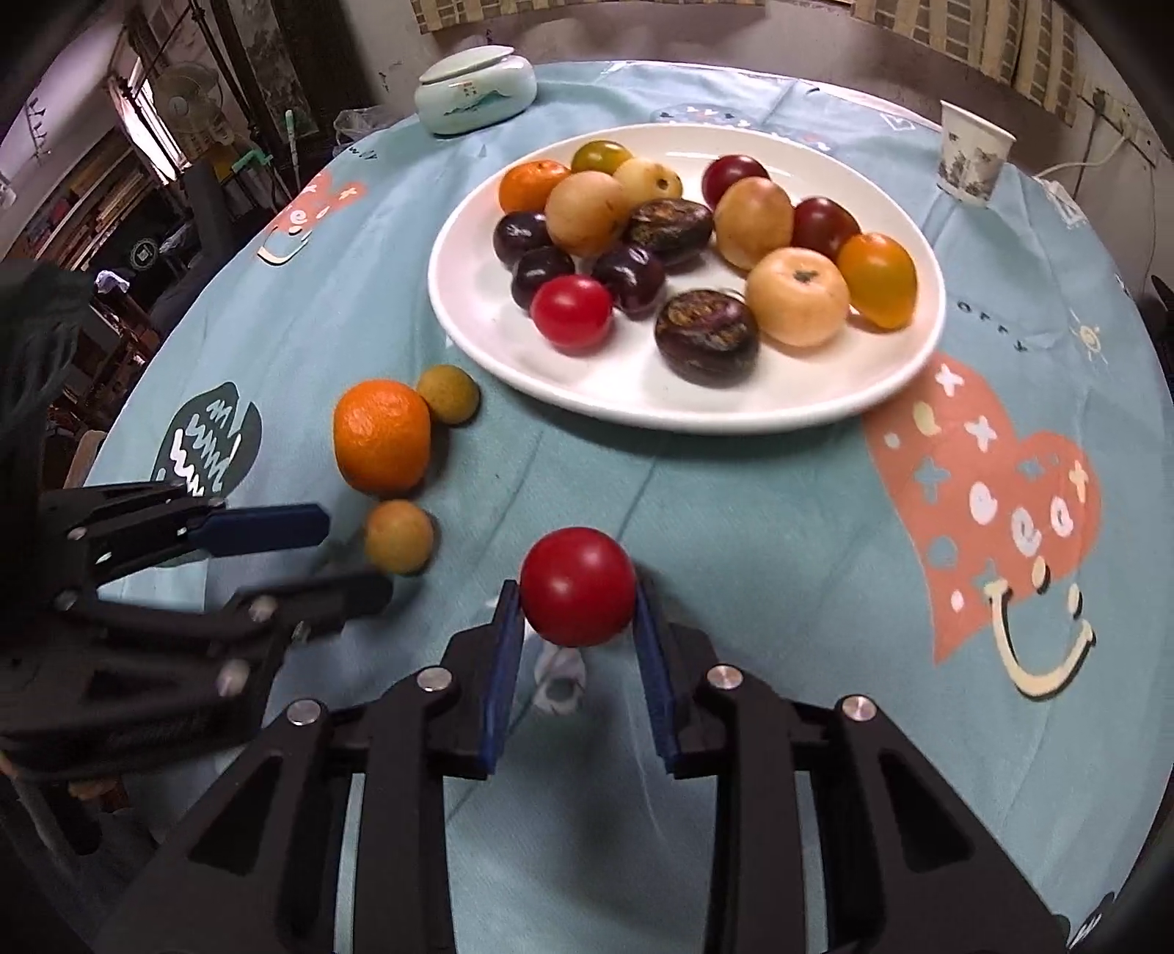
> Does the glossy red tomato at column 577, row 581 have a width larger than 5 centimeters?
Nope
> Destination is the glossy red tomato at column 577, row 581. Moving the yellow-green fruit at column 446, row 389 there: closer to the camera or farther from the camera?
closer
> Compared to the glossy red tomato at column 577, row 581, which way vertically is the yellow-green fruit at column 446, row 389 in the image, down or up?
up
> Is the glossy red tomato at column 577, row 581 down or up from the white plate at column 621, row 382, going by the image?
down
> For the glossy red tomato at column 577, row 581 to reach the white plate at column 621, row 382, which depth direction relative to the camera is needed: farther or closer?
farther
> Image-space vertical direction needed to move the glossy red tomato at column 577, row 581 onto the smooth red tomato at column 572, row 306: up or down?
up
